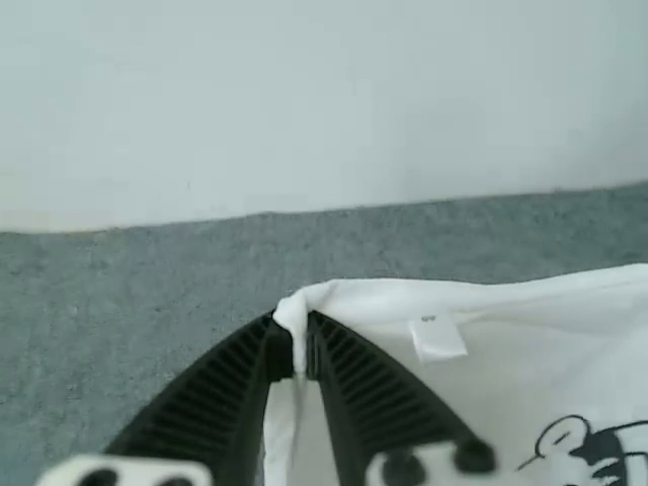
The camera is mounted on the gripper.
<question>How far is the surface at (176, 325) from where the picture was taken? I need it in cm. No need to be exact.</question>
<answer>Approximately 43 cm</answer>
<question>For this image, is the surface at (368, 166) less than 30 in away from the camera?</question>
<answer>Yep</answer>
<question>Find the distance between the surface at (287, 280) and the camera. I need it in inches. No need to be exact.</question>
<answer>Approximately 18 in</answer>
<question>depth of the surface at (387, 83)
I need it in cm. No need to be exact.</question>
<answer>Approximately 41 cm</answer>
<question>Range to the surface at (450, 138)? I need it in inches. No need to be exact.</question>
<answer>Approximately 18 in</answer>
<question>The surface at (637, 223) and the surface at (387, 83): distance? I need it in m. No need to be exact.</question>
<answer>Approximately 0.29 m</answer>
